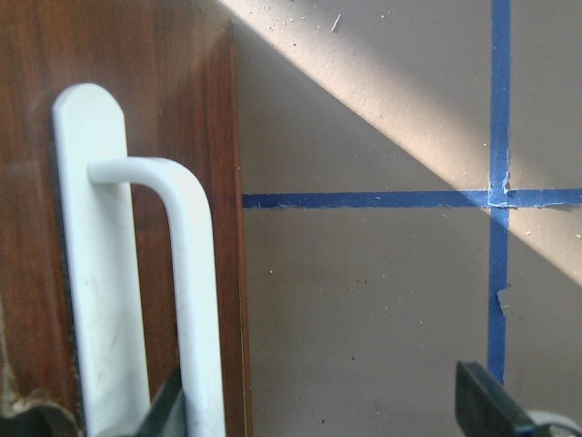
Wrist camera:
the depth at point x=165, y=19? About 7 inches from the camera.
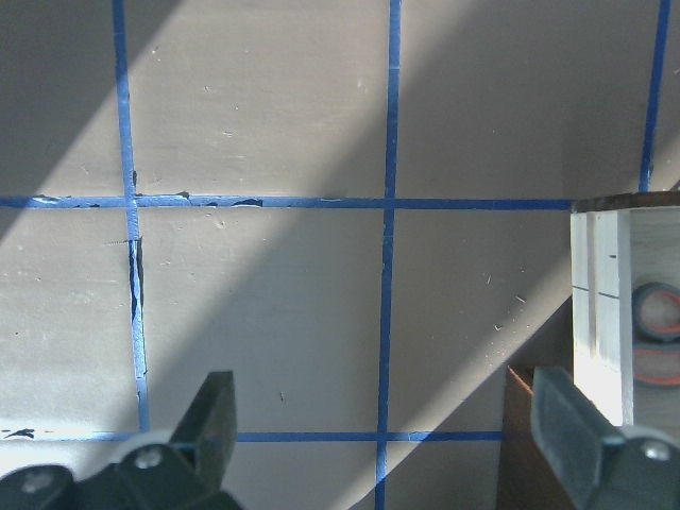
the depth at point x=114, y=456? About 19 inches from the camera.
